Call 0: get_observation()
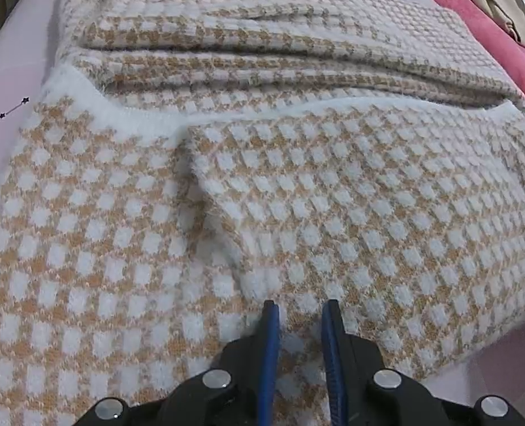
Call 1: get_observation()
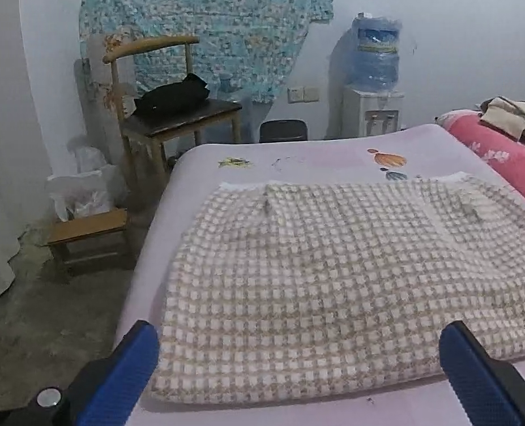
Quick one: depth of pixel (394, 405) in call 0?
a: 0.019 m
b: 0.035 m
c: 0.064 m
c: 0.064 m

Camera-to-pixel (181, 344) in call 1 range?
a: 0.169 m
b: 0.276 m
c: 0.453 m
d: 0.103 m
b: 0.276 m

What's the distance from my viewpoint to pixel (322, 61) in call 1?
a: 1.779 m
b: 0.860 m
a: 1.779 m

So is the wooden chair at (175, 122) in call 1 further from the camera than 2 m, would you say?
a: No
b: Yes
a: No

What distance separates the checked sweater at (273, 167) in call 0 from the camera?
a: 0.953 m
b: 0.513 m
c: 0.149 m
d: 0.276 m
c: 0.149 m

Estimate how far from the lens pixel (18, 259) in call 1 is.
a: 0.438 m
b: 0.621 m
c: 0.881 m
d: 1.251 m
d: 1.251 m

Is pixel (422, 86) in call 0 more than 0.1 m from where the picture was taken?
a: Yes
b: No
a: Yes

